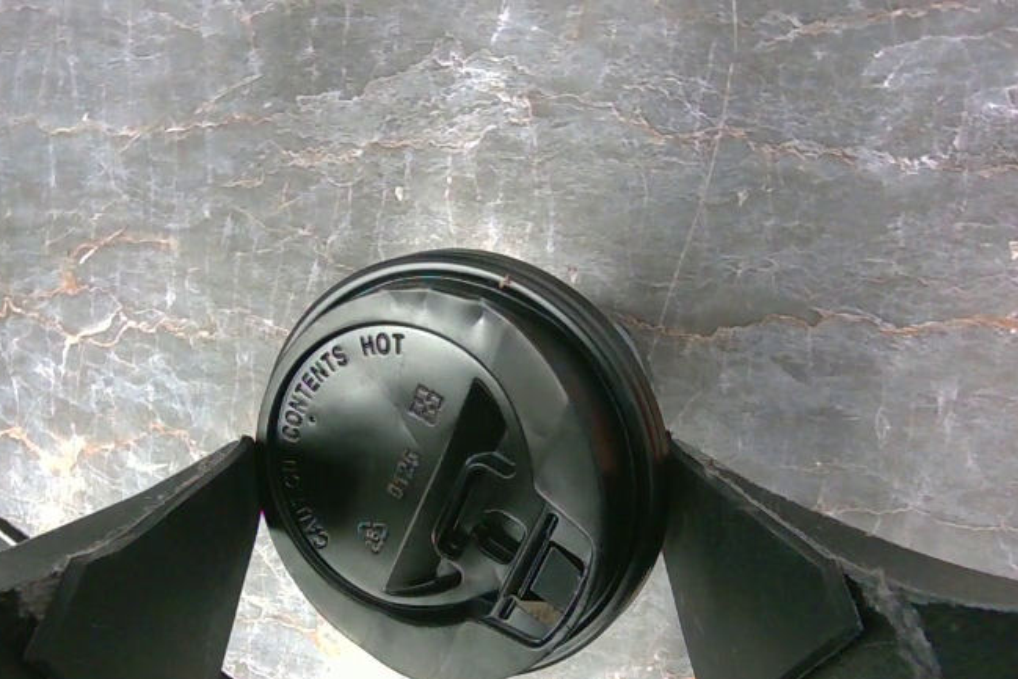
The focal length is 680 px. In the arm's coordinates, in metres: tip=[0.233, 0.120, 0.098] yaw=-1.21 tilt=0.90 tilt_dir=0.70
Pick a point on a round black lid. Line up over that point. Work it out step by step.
Round black lid: pixel (463, 438)
Going straight down, the gripper lands at: (455, 454)
Gap right in the image ~ 0.010 m
Gap up in the image ~ 0.007 m
Image right, in the arm's axes = (cos(yaw), sin(yaw)) = (cos(-1.21), sin(-1.21)) = (0.353, -0.936)
Image up, in the arm's axes = (-sin(yaw), cos(yaw)) = (0.936, 0.353)
Move = gap right * image right + gap up * image up = 0.010 * (0.353, -0.936) + 0.007 * (0.936, 0.353) = (0.010, -0.007) m
Goal = tip + move = (0.233, 0.120) + (0.010, -0.007) = (0.243, 0.113) m
Length of the move = sqrt(0.010**2 + (-0.007)**2) = 0.012 m
Lined up before the move (within 0.02 m)? 0.012 < 0.02, so yes
